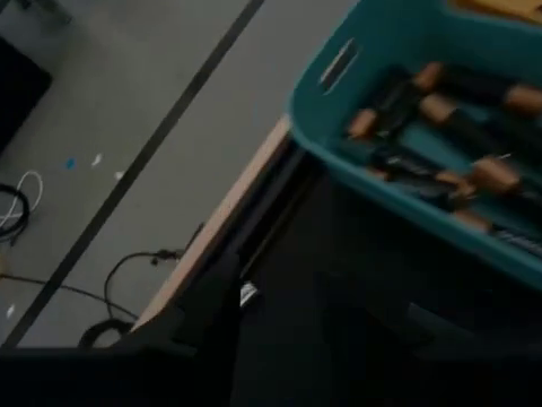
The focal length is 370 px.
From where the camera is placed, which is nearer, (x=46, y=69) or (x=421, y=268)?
(x=421, y=268)

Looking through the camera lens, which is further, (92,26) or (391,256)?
(92,26)

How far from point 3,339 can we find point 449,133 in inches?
67.37

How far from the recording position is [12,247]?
4.948 ft

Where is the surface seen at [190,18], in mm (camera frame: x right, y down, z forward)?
(-367, -833, 1625)

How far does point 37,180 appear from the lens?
1.606 metres

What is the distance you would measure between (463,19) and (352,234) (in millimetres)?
119

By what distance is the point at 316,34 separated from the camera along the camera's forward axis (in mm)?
1319

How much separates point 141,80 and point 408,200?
1660mm

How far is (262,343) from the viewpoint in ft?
0.657

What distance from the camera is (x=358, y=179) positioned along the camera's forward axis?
0.565ft

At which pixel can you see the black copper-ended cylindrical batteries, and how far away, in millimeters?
(496,174), 175 millimeters

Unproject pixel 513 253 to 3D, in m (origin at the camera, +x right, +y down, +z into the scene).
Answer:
(0.095, 0.020, 0.151)

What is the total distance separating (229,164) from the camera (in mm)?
1249

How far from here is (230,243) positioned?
210 millimetres

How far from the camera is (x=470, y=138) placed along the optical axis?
0.193 meters

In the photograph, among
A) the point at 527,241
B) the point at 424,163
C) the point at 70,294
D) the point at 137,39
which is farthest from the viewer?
the point at 137,39

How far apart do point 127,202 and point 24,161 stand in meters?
0.778
